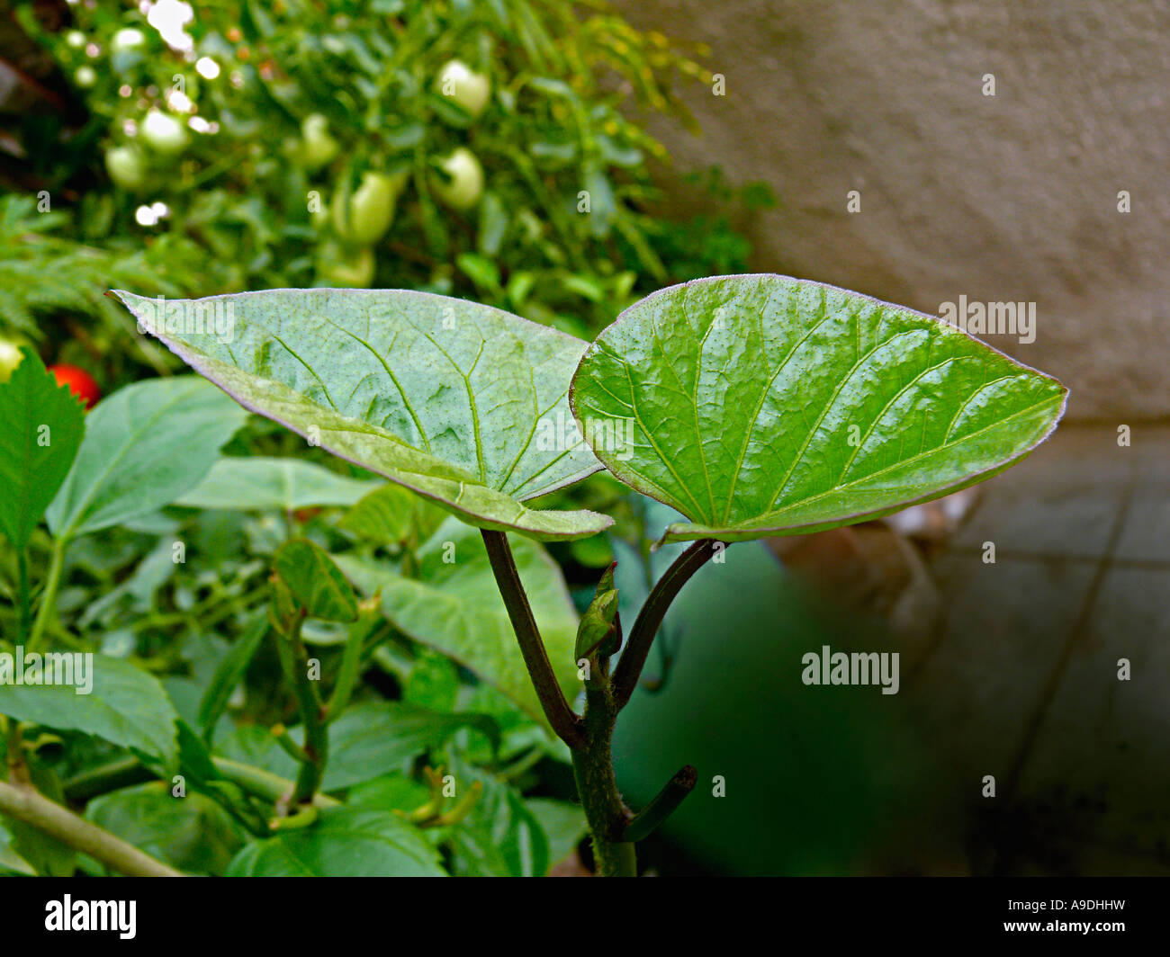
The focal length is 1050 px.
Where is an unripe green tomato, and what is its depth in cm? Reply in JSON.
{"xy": [365, 210], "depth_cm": 67.2}
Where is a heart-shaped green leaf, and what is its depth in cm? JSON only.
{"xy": [402, 391], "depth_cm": 16.9}
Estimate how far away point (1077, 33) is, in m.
0.758
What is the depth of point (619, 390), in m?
0.150
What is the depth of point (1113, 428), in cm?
96.1
